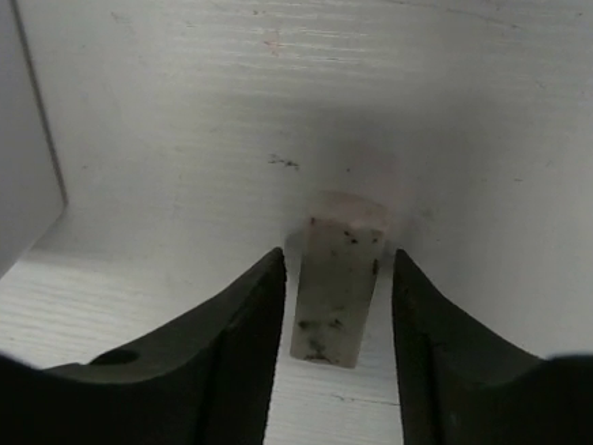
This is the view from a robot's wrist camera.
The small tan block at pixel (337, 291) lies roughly 0.9cm from the fingertips.
